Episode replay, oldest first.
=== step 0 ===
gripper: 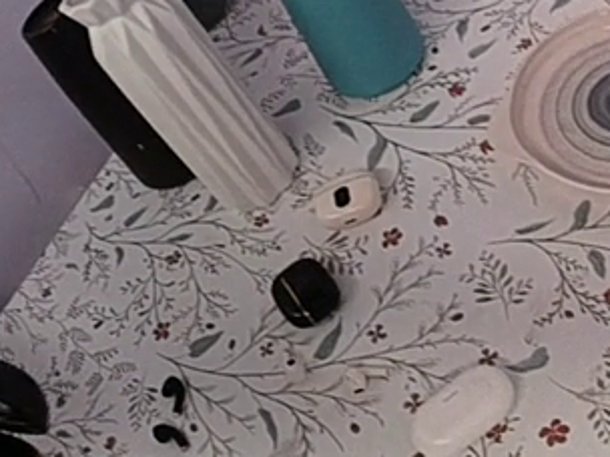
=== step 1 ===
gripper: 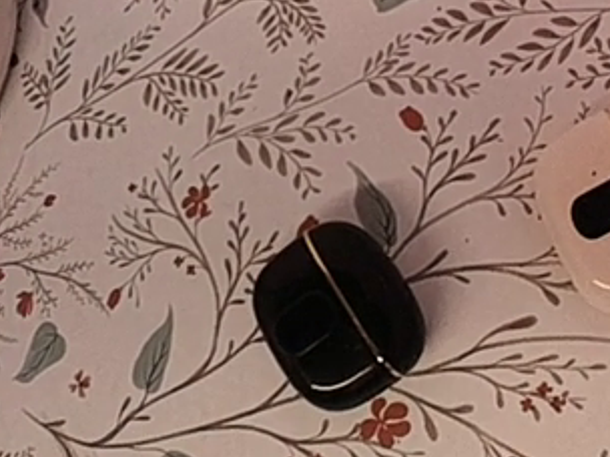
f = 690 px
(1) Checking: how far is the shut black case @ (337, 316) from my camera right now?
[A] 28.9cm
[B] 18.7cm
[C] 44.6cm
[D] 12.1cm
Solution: [B]
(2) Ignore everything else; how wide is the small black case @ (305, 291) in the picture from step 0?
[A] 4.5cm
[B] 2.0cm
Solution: [A]
